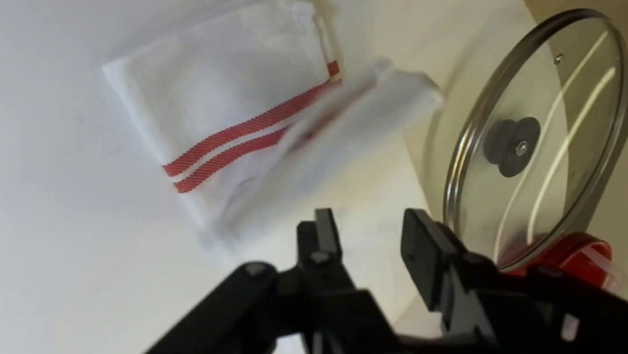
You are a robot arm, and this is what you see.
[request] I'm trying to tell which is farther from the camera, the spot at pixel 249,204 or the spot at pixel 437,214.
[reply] the spot at pixel 437,214
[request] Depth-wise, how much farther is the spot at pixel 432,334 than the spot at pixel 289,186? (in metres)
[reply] approximately 0.237m
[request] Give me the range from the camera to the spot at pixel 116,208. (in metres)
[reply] approximately 0.260m
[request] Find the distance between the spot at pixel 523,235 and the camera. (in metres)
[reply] approximately 0.549m
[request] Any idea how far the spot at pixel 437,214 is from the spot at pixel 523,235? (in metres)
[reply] approximately 0.163m
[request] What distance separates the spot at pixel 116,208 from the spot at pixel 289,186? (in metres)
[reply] approximately 0.112m
